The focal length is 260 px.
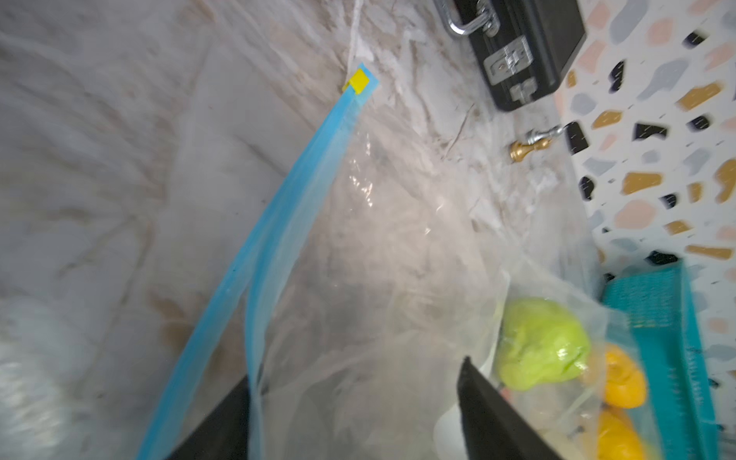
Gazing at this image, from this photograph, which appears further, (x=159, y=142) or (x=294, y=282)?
(x=294, y=282)

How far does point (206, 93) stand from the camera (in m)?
0.129

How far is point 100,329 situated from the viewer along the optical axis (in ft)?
0.322

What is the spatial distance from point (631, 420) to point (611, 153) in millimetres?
401

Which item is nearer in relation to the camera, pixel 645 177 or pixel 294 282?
pixel 294 282

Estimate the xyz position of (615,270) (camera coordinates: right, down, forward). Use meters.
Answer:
(0.525, 0.081, 0.562)

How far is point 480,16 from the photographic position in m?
0.267

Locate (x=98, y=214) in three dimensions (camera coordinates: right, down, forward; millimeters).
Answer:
(-107, -6, 101)

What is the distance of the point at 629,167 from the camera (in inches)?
18.79

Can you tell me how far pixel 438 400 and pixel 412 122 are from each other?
0.696 feet

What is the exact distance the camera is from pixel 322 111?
16.9 cm

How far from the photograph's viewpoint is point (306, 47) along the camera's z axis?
6.58 inches

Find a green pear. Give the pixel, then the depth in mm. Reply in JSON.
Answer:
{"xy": [541, 347], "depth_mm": 229}

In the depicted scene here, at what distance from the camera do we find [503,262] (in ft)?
0.951

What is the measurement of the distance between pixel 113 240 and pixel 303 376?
0.106 m

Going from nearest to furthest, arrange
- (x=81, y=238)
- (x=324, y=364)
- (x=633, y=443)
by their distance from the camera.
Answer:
(x=81, y=238)
(x=324, y=364)
(x=633, y=443)

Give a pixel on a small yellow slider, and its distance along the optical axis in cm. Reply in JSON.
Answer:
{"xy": [359, 81], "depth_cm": 19.1}

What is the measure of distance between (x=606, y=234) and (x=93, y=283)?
74.4 centimetres

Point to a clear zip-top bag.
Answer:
[379, 247]

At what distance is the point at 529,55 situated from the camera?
267mm
